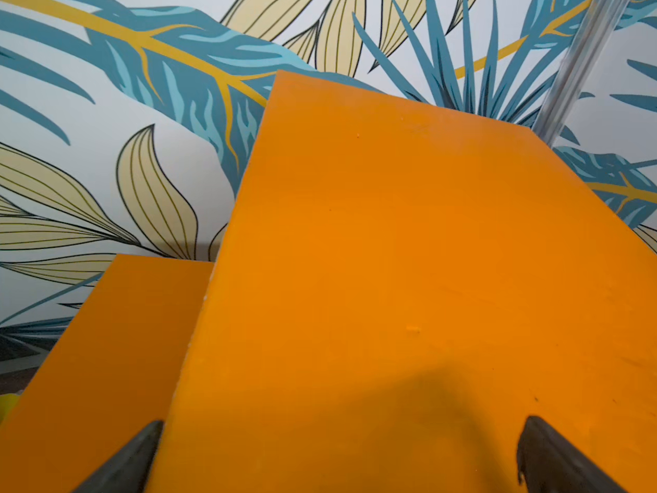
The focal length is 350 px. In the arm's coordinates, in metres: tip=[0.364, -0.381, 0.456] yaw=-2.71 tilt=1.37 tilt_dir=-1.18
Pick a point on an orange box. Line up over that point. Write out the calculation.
Orange box: pixel (434, 295)
Going straight down, the gripper lands at: (342, 438)
Gap right in the image ≈ 0.038 m
Gap up in the image ≈ 0.054 m
Image right, in the arm's axes = (cos(yaw), sin(yaw)) = (cos(-2.71), sin(-2.71)) = (-0.908, -0.418)
Image up, in the arm's axes = (-sin(yaw), cos(yaw)) = (0.418, -0.908)
Move = gap right · image right + gap up · image up = 0.038 · (-0.908, -0.418) + 0.054 · (0.418, -0.908) = (-0.012, -0.065) m
New position = tip + move = (0.364, -0.381) + (-0.012, -0.065) = (0.352, -0.446) m
Distance to move = √((-0.012)² + (-0.065)²) = 0.066 m
Lined up already (within 0.02 m)? 0.066 ≥ 0.02, so no
